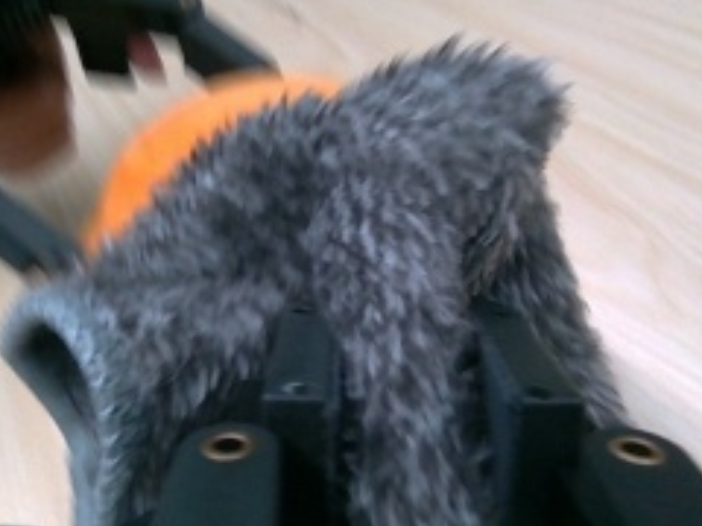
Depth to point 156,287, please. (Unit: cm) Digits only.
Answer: 8.6
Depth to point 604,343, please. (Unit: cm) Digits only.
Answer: 19.8
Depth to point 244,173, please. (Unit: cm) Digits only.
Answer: 8.9
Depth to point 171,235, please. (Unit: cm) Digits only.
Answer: 9.0
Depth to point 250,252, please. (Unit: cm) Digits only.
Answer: 9.1
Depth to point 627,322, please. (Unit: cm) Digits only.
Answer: 20.2
